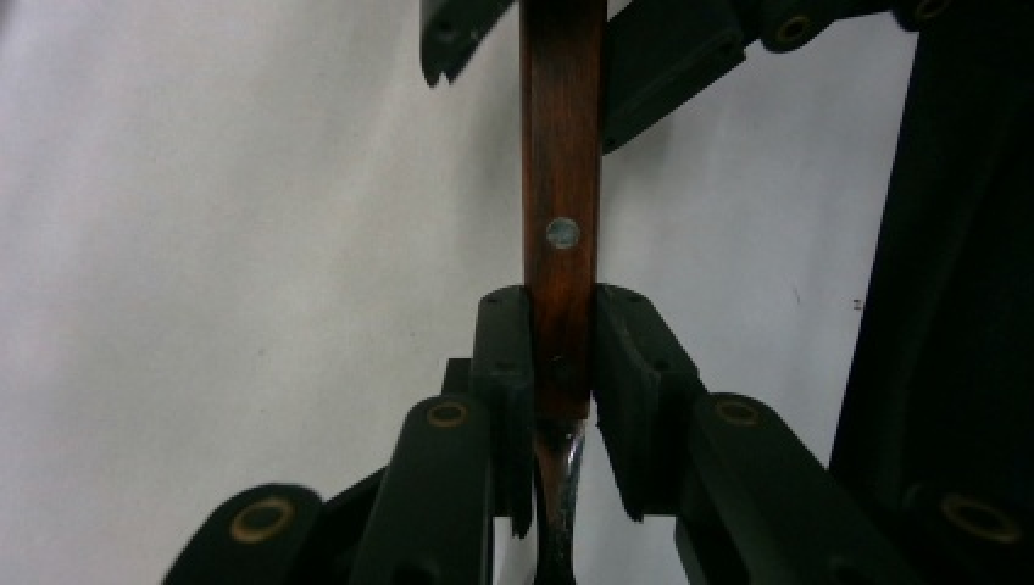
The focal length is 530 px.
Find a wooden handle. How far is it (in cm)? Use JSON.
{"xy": [569, 232], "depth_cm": 8.5}
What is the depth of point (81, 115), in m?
0.12
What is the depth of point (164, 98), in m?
0.13
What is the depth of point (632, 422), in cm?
7.2
